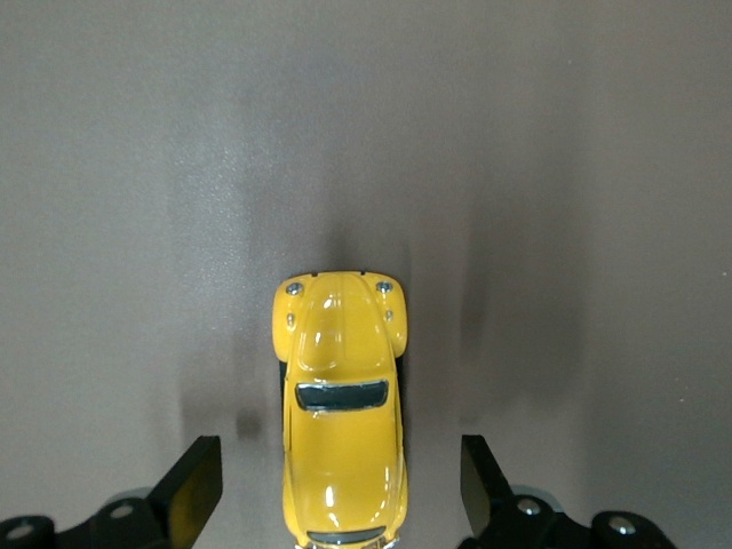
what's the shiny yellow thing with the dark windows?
a toy car

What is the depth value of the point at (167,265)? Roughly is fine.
6 inches.

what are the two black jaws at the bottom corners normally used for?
gripping and picking things up

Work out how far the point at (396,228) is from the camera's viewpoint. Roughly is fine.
7 inches.

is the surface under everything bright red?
no, it's grey

